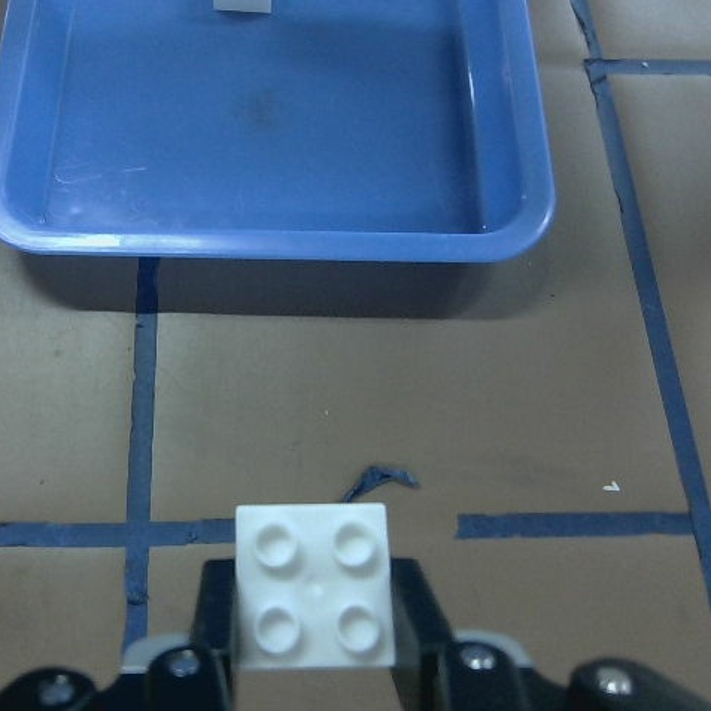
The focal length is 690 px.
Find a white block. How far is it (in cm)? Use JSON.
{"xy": [313, 595], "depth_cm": 13.8}
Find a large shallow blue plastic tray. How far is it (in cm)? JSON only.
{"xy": [343, 128], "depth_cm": 36.1}
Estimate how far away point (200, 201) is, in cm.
34.6
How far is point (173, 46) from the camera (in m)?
0.381
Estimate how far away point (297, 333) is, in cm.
32.3
